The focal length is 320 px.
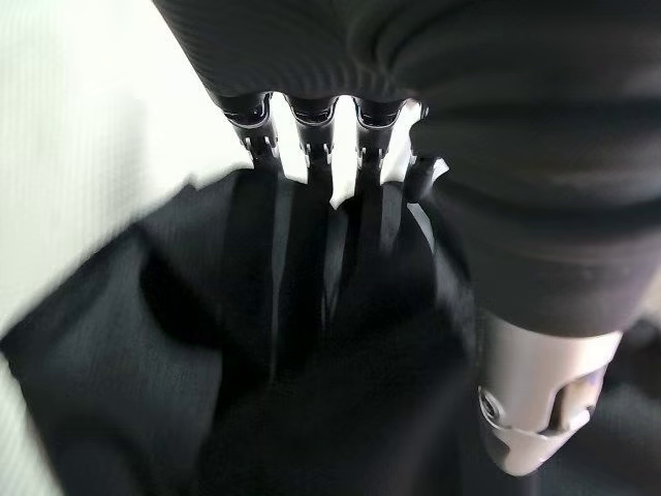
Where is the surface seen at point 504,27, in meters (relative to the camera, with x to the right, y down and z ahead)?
(0.020, -0.030, 0.040)

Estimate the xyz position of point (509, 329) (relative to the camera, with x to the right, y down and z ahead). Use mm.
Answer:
(34, 13, 66)

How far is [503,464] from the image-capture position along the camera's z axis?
0.283 feet

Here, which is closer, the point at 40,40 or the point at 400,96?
the point at 400,96

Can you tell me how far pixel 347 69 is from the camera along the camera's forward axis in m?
0.071

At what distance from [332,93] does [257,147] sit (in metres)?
0.056

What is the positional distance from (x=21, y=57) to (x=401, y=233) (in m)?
0.215

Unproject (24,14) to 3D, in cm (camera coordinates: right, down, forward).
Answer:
(-17.2, -13.6, 16.7)

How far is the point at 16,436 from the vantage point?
0.393 feet

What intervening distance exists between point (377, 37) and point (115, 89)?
20.2 cm

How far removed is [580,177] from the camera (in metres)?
0.046

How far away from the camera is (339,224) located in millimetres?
142

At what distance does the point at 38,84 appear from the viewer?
163mm

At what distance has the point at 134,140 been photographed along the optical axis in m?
0.178

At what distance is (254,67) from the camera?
0.075 meters

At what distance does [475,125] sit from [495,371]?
0.173 ft

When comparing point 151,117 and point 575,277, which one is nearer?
point 575,277

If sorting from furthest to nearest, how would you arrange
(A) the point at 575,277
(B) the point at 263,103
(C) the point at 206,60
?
1. (B) the point at 263,103
2. (C) the point at 206,60
3. (A) the point at 575,277

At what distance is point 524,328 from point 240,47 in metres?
0.082

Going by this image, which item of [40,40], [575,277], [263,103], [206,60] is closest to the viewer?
[575,277]

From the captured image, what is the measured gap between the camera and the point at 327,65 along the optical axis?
0.230ft

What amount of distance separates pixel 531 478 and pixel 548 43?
0.388 feet

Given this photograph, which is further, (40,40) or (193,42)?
(40,40)
